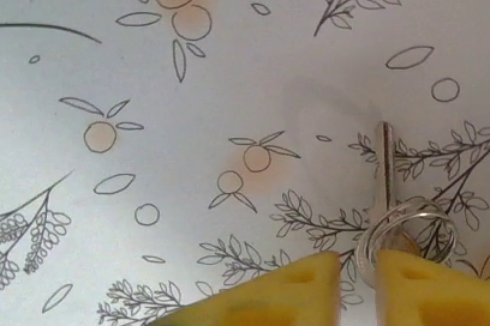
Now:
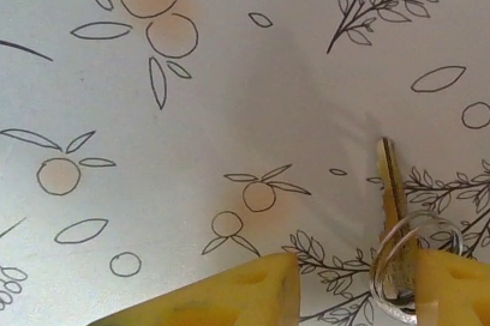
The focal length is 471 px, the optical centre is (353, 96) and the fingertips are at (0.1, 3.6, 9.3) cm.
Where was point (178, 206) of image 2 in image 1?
[191, 165]
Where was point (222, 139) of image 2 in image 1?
[228, 108]
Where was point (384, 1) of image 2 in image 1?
out of view
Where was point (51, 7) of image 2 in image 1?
[102, 2]
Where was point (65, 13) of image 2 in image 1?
[112, 6]
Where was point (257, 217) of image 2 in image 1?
[255, 177]
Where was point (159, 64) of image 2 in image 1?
[180, 45]
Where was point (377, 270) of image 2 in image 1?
[371, 238]
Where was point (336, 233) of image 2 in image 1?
[322, 193]
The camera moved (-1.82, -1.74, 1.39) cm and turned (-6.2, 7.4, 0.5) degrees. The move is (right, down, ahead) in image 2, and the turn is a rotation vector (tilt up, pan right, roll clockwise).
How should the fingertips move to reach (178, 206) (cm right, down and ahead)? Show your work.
Match in image 1: (191, 165)
Lens distortion: small
With the camera's turn undone = (191, 165) rotated by (6.2, -7.4, -0.5) degrees = (122, 118)
Disparity in y = 118 - 206 = -88 px
Pixels from centre = 118 - 96 = 22 px
Depth = (focal length × move down - pixels from centre × move ahead) / disparity = (471 × (-1.74) - 22 × 1.39) / (-88) = (-819.54 - 30.58) / (-88) = -850.12 / (-88) = 9.7 cm
Right of the camera = (x - centre x) × depth / focal length = (178 - 353) × 9.7 / 471 = -3.6 cm
Down from the camera = (y - centre y) × depth / focal length = (206 - 96) × 9.7 / 471 = 2.3 cm
Offset = (right, down, depth) - fingertips = (-3.6, 2.3, 9.7) - (0.1, 3.6, 9.3) = (-3.7, -1.3, 0.4) cm
Between the fingers? maybe
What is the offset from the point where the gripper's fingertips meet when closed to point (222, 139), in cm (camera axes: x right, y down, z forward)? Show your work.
Match in image 1: (228, 108)
Lens distortion: small
With the camera's turn undone = (228, 108) rotated by (6.2, -7.4, -0.5) degrees = (160, 58)
Disparity in y = 58 - 139 = -81 px
Pixels from centre = 58 - 96 = -38 px
Depth = (focal length × move down - pixels from centre × move ahead) / disparity = (471 × (-1.74) - (-38) × 1.39) / (-81) = (-819.54 - (-52.82)) / (-81) = -766.72 / (-81) = 9.5 cm
Right of the camera = (x - centre x) × depth / focal length = (222 - 353) × 9.5 / 471 = -2.6 cm
Down from the camera = (y - centre y) × depth / focal length = (139 - 96) × 9.5 / 471 = 0.9 cm
Offset = (right, down, depth) - fingertips = (-2.6, 0.9, 9.5) - (0.1, 3.6, 9.3) = (-2.7, -2.7, 0.2) cm
Between the fingers? no
